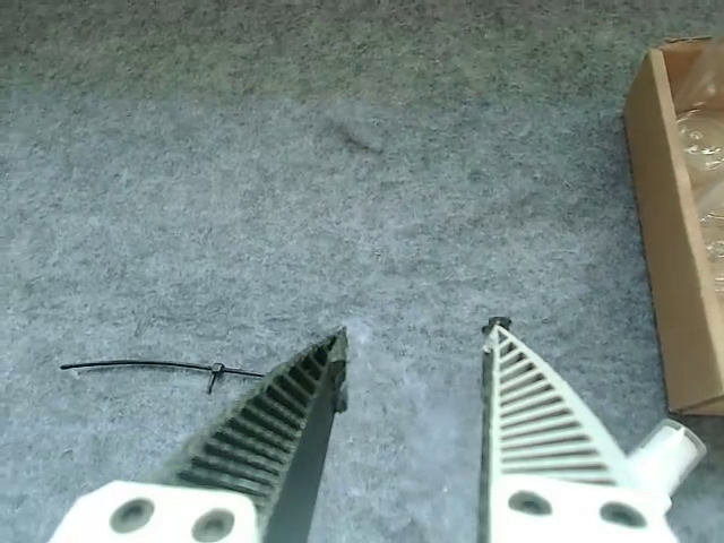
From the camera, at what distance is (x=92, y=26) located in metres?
0.328

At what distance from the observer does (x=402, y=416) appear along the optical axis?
0.214 meters

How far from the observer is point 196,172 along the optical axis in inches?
10.81

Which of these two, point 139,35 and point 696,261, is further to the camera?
point 139,35

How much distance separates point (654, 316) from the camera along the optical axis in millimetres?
218

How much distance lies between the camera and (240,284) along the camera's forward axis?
0.246 m

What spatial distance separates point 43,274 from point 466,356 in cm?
21.4

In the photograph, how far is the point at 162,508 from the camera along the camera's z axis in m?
0.075

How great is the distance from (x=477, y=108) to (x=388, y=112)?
47 mm

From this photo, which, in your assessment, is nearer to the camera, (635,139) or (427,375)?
(427,375)

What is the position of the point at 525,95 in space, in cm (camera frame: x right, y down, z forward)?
(8.6, -9.3, 26.9)

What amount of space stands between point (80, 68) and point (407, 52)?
0.200 meters

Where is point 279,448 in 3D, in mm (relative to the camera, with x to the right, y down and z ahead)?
(-15, 33, 95)

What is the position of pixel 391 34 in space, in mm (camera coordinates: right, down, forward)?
(17, -137, 296)

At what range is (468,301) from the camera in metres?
0.230

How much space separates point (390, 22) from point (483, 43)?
0.056 meters

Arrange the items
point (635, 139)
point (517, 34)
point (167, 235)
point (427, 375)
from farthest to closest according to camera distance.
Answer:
point (517, 34), point (167, 235), point (635, 139), point (427, 375)

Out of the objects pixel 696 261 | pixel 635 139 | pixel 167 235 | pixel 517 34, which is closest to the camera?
pixel 696 261

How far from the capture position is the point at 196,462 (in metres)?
0.088

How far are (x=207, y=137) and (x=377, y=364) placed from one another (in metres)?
0.159

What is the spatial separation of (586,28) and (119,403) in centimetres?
30.6

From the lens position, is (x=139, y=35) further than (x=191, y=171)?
Yes

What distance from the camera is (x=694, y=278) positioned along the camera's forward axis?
0.183 metres
